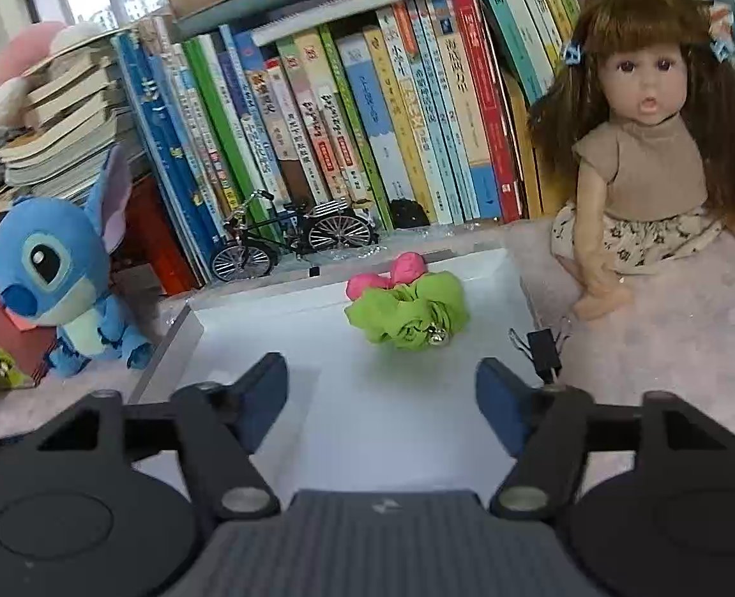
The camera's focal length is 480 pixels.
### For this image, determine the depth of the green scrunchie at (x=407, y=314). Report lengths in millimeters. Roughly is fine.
Close to 304 mm.

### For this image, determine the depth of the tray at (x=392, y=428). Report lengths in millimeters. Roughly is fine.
Close to 294 mm.

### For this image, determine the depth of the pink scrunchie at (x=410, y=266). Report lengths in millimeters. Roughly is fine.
Close to 361 mm.

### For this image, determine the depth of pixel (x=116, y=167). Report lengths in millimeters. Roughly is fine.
Close to 393 mm.

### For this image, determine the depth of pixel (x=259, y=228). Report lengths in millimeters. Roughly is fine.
Close to 491 mm.

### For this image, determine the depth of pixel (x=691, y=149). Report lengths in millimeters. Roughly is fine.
Close to 291 mm.

